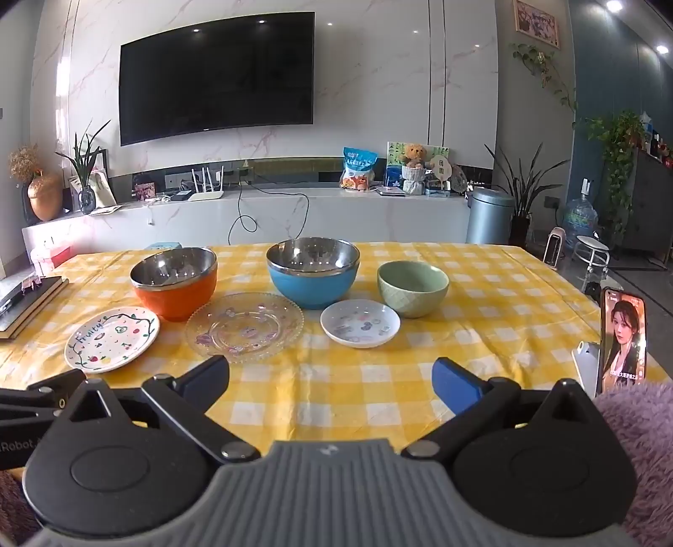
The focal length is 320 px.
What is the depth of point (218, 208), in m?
1.507
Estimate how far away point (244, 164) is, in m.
1.666
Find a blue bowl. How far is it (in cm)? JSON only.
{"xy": [313, 274], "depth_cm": 36.2}
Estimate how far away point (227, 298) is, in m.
0.410
